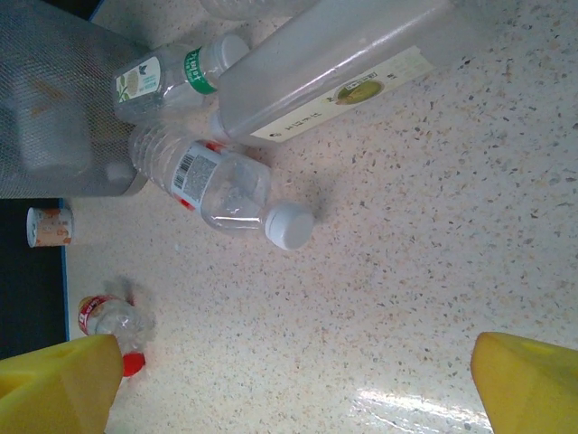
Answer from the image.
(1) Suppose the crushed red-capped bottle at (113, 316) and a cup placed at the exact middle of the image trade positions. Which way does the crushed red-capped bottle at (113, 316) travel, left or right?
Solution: right
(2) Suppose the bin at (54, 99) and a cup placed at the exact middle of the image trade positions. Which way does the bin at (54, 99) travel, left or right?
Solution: right
